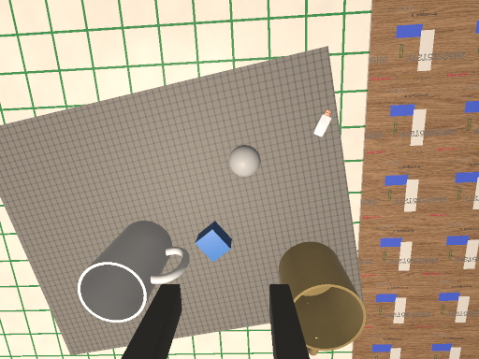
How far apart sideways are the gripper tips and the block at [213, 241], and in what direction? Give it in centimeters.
Just about 3.8 cm to the left.
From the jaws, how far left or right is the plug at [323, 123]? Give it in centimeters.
9.9 cm to the right to line up with the plug at [323, 123].
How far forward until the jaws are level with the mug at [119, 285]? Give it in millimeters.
239 mm or so.
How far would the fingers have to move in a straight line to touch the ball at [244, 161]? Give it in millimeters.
That's about 259 mm.
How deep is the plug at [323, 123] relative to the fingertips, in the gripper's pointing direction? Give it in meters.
Approx. 0.291 m.
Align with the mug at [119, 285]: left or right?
Left, that's it.
